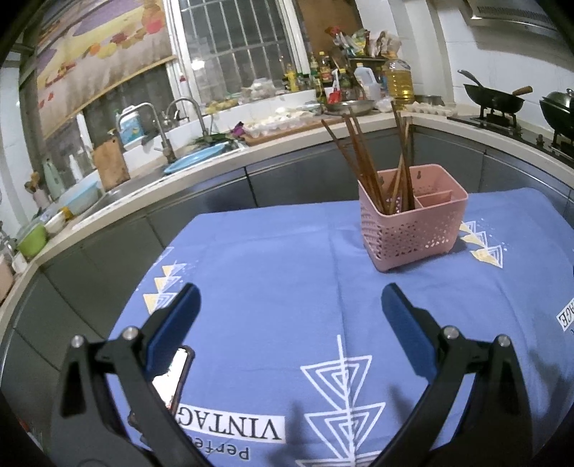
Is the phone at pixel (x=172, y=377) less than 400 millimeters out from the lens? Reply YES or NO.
YES
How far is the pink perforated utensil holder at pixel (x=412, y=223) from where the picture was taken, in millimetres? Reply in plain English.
That's 261 millimeters.
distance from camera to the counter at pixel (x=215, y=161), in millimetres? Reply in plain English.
About 658 millimeters.
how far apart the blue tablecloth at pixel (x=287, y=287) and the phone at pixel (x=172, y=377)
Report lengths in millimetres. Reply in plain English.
Looks like 220 millimeters.
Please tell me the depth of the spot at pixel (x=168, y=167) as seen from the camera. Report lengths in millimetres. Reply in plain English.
The camera is 781 millimeters from the spot at pixel (x=168, y=167).
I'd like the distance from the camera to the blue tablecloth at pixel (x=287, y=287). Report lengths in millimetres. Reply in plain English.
Approximately 327 millimeters.
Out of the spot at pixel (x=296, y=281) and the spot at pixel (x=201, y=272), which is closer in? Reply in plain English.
Closer: the spot at pixel (x=296, y=281)
